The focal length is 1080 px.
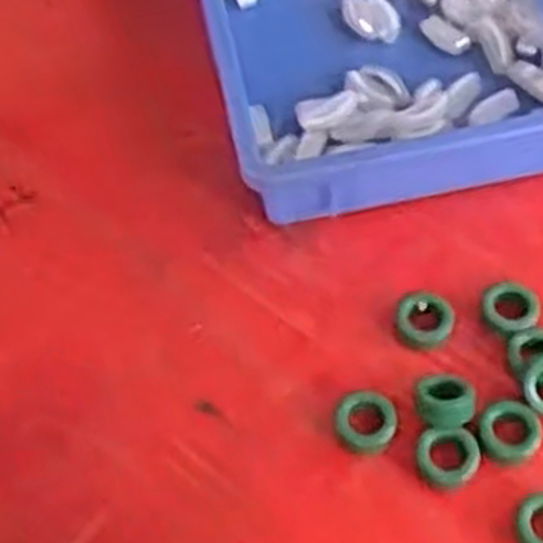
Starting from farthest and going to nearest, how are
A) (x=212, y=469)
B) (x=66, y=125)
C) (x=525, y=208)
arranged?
(x=66, y=125) → (x=525, y=208) → (x=212, y=469)

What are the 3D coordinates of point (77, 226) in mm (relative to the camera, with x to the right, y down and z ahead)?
(-114, -27, 642)

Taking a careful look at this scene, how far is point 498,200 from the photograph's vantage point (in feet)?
2.08

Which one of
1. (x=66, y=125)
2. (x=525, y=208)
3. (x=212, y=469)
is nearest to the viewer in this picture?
(x=212, y=469)

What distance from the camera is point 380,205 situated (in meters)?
0.63

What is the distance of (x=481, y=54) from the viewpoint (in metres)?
0.69

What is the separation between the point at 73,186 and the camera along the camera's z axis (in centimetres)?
66.4

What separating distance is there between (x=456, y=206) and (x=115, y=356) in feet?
0.70

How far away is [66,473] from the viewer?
571 millimetres

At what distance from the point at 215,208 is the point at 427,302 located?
0.14 m

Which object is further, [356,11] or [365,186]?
[356,11]

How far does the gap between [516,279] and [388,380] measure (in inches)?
3.62

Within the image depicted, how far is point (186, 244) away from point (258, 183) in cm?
6.8

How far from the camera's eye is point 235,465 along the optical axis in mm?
554

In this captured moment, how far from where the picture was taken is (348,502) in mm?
538

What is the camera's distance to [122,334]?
0.60 metres

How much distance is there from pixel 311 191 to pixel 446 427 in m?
0.14

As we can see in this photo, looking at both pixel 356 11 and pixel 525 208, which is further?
pixel 356 11

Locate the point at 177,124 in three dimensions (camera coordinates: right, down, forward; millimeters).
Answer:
(-60, -94, 686)

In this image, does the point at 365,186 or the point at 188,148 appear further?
the point at 188,148

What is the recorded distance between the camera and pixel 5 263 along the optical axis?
638 millimetres

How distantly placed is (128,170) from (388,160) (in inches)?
6.77

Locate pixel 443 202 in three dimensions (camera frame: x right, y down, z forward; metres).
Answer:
(0.101, -0.041, 0.633)
